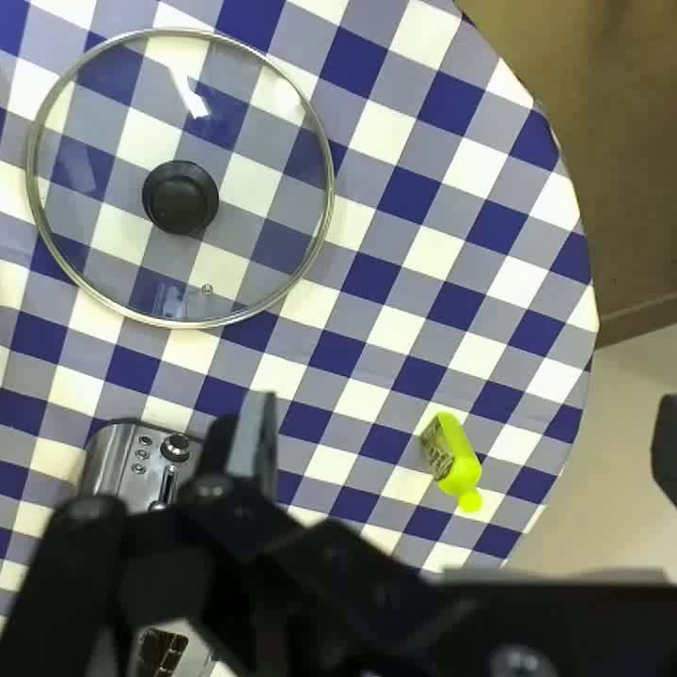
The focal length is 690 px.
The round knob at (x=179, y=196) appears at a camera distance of 20.7in.
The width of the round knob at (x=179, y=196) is 2.3in.
